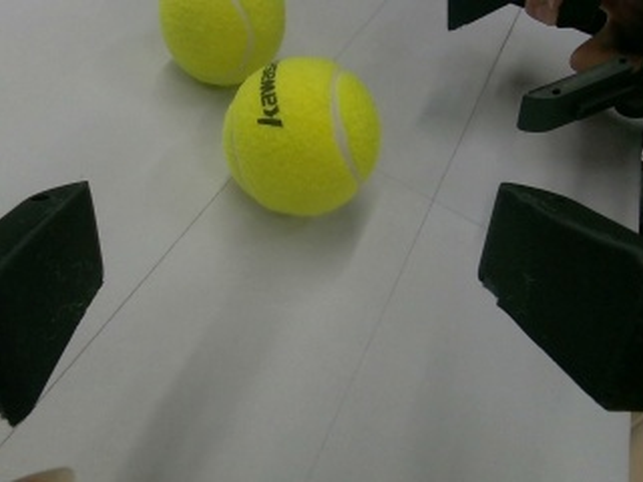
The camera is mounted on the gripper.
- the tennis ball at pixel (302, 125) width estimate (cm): 6
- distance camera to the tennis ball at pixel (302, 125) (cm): 16
